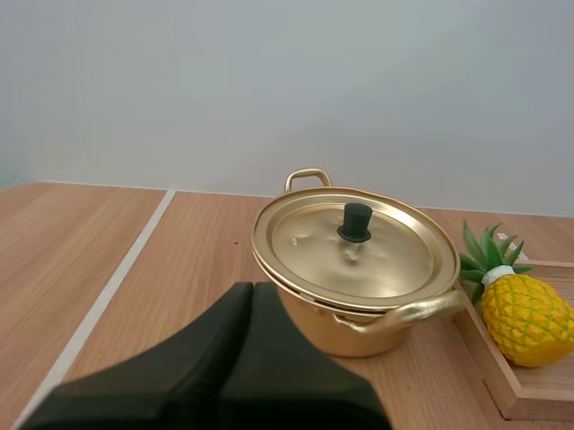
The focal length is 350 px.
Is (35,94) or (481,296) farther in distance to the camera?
(35,94)

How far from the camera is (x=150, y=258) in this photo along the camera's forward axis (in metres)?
0.362

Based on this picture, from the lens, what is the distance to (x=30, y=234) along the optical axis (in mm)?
382

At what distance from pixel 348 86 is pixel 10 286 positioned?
407mm

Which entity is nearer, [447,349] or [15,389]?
[15,389]

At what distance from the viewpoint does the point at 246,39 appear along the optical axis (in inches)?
15.58

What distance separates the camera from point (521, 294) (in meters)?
0.260

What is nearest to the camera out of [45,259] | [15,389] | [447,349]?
[15,389]

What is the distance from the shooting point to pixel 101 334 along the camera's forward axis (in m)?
0.276

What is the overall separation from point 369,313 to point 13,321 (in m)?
0.283

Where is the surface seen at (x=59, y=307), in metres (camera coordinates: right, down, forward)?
(-0.201, 0.081, 0.296)

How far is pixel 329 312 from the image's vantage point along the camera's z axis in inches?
8.92

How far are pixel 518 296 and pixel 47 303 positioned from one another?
15.15 inches

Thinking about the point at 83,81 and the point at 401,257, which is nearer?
the point at 401,257

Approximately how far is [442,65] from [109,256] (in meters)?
0.432

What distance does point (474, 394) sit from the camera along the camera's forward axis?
0.255 meters

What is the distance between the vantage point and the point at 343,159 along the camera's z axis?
0.472m

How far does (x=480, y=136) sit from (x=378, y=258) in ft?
0.974

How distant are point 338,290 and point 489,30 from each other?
0.358 meters

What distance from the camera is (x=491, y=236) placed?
31.8 centimetres

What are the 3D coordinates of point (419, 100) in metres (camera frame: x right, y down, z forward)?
(0.157, -0.141, 0.433)

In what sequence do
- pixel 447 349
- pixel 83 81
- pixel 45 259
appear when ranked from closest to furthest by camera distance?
pixel 447 349 → pixel 45 259 → pixel 83 81

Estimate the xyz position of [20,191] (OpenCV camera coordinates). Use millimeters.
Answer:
(-366, -31, 462)
